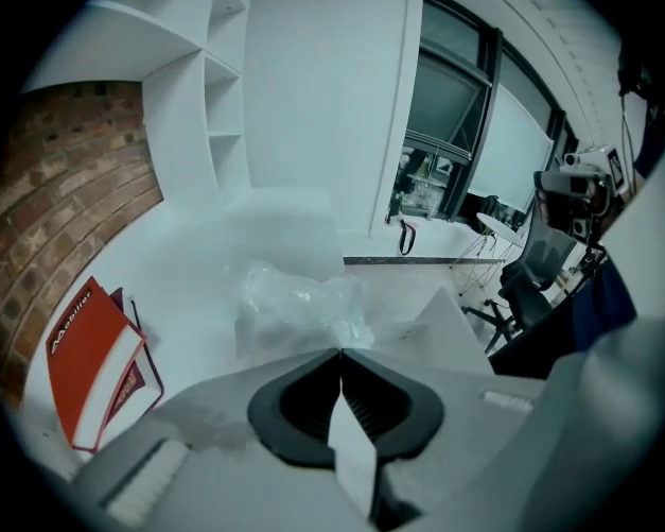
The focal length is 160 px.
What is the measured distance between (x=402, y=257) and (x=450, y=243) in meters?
0.545

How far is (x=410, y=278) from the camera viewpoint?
1392 millimetres

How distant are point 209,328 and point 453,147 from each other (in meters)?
1.859

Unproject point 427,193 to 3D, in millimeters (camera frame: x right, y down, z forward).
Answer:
(992, -756, 1440)

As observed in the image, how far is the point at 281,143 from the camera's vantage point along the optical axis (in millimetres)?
765

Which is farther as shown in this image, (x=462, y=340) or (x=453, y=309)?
(x=453, y=309)

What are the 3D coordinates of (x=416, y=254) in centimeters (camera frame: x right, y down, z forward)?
(81.3, -11.4, 144.8)

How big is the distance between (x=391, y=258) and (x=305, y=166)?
108.1 cm

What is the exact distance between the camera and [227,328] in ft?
0.653

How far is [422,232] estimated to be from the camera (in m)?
1.284

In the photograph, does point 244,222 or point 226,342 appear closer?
point 226,342

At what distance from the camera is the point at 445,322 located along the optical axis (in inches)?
11.28

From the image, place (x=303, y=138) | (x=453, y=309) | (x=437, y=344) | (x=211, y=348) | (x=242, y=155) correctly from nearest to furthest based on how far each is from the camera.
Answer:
(x=211, y=348), (x=453, y=309), (x=437, y=344), (x=242, y=155), (x=303, y=138)

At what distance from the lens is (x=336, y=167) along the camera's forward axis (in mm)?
899

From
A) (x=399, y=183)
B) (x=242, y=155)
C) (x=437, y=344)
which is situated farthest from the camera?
(x=399, y=183)

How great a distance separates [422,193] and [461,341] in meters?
1.651

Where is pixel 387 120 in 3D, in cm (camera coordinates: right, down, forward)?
(32.0, -85.8, 72.2)

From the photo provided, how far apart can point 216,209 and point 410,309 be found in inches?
52.68

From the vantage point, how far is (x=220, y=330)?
0.639 feet

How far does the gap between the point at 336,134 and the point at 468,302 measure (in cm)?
168.9

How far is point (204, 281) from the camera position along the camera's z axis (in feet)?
0.839

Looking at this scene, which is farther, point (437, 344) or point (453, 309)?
point (437, 344)

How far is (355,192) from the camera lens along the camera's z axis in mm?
1026
